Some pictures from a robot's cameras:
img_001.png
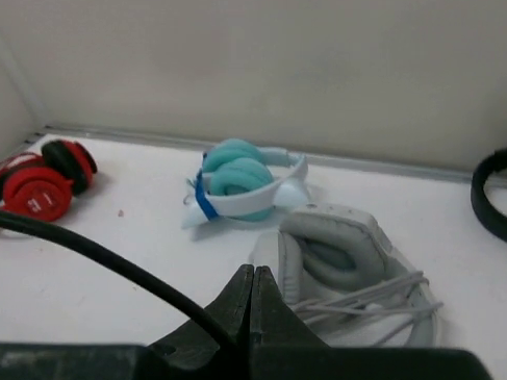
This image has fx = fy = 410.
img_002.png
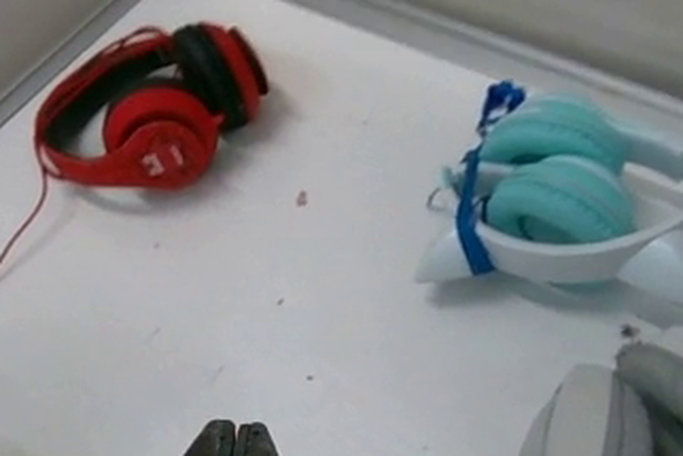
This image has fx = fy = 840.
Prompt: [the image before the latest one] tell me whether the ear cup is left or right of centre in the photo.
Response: Left.

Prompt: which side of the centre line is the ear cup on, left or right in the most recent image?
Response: Right.

